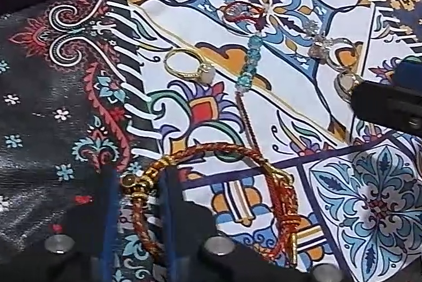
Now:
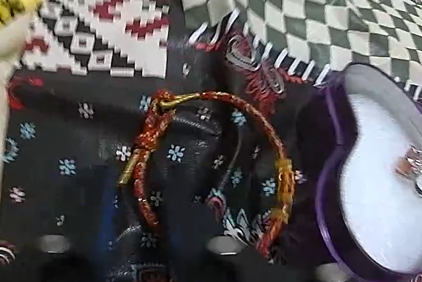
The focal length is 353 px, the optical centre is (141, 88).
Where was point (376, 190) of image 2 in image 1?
out of view
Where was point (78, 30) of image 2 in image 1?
out of view
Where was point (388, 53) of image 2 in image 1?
out of view
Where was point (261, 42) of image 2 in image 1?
out of view
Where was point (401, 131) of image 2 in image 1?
out of view
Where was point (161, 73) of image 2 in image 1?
out of view
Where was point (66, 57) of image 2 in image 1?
out of view
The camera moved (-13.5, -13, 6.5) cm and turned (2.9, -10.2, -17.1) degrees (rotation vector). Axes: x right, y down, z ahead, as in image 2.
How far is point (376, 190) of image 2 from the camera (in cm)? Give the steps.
Same point in image 1: out of view, so can't triangulate
Estimated depth ~ 11.3 cm
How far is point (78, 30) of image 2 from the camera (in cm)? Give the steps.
Same point in image 1: out of view, so can't triangulate
Estimated depth ~ 16.0 cm
